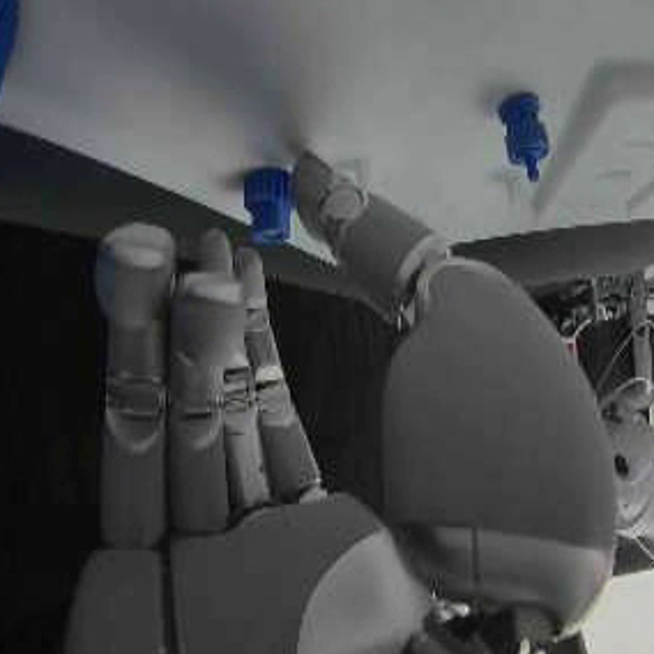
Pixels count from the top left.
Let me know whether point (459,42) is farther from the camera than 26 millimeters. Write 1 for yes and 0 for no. 1
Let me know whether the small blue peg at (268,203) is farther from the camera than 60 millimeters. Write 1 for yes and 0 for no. 1
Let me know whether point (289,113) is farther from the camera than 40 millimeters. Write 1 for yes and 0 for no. 1
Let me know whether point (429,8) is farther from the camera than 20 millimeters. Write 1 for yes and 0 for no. 1
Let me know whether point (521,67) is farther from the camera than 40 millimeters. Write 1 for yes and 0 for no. 1
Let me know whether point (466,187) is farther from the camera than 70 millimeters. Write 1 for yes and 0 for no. 1
